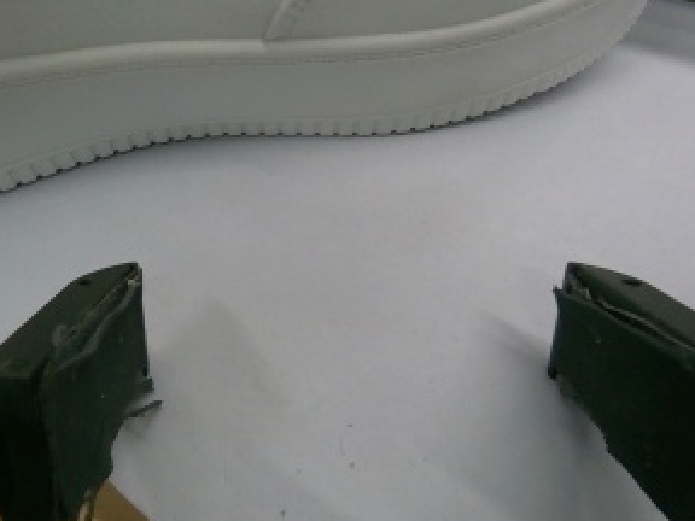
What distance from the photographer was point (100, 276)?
80 millimetres

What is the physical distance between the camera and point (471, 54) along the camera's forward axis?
13.4 cm

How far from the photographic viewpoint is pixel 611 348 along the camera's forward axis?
77 millimetres

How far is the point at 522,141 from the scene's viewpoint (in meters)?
0.149

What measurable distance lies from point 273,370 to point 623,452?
59 mm

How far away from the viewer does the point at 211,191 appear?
5.17 inches

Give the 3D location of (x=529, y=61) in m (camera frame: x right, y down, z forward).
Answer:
(0.048, -0.053, 0.143)

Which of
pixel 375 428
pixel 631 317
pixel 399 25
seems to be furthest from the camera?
pixel 399 25

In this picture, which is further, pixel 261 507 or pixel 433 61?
pixel 433 61

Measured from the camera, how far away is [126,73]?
114 millimetres

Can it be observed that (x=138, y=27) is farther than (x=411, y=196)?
No

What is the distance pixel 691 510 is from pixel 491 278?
60mm

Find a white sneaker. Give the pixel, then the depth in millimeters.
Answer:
(155, 47), 112 millimeters

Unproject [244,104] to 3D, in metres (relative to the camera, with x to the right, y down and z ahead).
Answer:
(-0.026, -0.039, 0.130)

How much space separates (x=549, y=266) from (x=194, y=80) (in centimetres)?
9.2

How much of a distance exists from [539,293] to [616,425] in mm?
44

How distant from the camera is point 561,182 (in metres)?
0.140

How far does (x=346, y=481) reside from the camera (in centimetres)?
9.1
